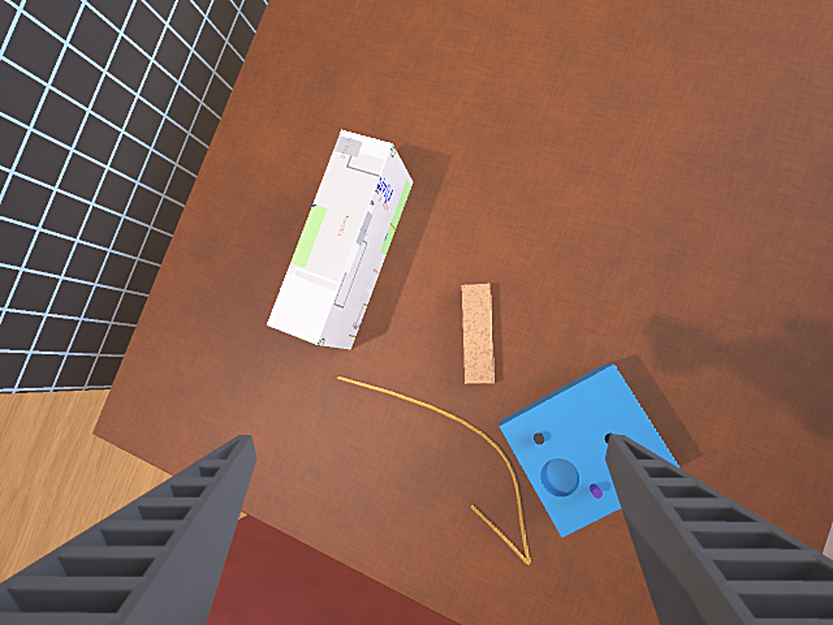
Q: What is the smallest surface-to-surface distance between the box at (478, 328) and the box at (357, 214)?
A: roughly 3.4 in
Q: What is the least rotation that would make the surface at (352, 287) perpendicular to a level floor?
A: roughly 0°
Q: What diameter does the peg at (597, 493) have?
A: roughly 0.3 in
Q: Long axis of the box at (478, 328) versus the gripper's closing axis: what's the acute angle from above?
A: roughly 89°
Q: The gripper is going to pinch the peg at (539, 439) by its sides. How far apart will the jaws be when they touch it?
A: roughly 0.3 in
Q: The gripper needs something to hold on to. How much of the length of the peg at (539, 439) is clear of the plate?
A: roughly 0.4 in
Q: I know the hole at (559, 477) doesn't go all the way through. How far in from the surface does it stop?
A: roughly 0.4 in
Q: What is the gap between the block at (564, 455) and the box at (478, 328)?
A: roughly 1.3 in
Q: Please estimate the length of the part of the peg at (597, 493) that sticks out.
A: roughly 0.7 in
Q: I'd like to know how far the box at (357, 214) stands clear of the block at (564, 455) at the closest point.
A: roughly 6.4 in
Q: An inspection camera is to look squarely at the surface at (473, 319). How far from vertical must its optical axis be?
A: roughly 0°
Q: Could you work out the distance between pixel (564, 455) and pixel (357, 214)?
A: roughly 10.3 in
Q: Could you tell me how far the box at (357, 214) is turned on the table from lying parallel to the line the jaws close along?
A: roughly 69°
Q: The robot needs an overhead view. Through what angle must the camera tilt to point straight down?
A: roughly 13°
